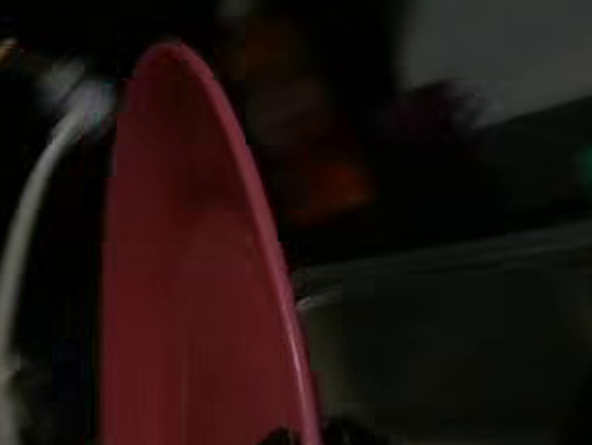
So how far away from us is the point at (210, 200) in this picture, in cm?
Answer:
18.7 centimeters.
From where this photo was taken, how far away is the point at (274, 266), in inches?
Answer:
4.2 inches.
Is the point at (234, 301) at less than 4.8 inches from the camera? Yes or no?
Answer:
No.
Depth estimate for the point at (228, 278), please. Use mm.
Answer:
179 millimeters.
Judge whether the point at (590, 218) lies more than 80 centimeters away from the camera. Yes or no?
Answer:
No.
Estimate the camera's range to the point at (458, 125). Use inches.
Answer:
32.5 inches.
